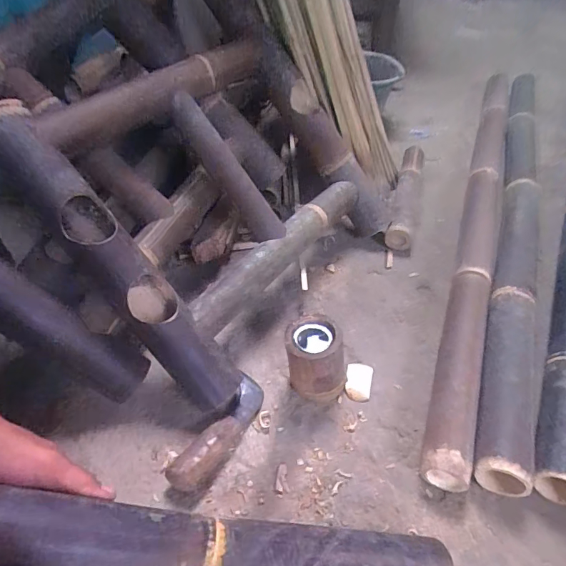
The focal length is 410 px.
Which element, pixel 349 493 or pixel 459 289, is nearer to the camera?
pixel 349 493

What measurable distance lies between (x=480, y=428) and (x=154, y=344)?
0.47 m

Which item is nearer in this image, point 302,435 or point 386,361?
point 302,435

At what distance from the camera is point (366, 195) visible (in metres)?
0.90

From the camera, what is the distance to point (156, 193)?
68.7 cm

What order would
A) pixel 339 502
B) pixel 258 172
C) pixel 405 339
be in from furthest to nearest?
pixel 258 172 > pixel 405 339 > pixel 339 502

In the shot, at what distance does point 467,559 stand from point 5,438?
52.9cm

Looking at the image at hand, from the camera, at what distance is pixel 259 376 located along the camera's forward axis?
2.272ft

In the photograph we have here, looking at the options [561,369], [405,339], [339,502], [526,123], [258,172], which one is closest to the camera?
[339,502]

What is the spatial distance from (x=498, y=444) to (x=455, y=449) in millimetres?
57

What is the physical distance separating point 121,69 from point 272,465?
2.733 ft

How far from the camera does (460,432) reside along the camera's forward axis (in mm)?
556

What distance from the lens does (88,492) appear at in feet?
1.13

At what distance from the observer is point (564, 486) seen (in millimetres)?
527

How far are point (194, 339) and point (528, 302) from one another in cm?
56.9

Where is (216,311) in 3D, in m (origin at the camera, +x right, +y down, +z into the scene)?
(-0.102, 0.044, 0.638)

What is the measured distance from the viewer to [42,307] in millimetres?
591

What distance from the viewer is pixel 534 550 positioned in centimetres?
51.3

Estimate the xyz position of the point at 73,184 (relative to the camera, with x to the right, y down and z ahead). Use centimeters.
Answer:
(-28.8, -13.7, 56.8)

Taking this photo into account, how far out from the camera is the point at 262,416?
25.13 inches

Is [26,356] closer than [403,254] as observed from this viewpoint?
Yes

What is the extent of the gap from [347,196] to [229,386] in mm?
483

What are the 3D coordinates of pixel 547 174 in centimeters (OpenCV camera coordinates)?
(72.4, -29.6, 112.5)
